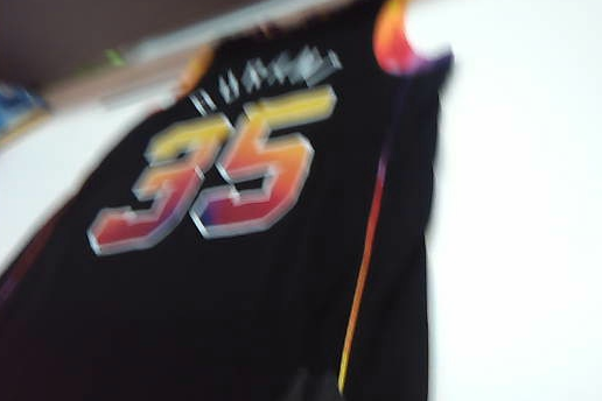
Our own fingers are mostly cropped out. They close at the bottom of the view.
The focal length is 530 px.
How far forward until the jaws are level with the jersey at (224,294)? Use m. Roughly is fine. 0.21 m
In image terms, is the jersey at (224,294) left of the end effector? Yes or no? Yes
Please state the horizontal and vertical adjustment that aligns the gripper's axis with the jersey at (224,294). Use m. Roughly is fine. Left 0.10 m, down 0.17 m
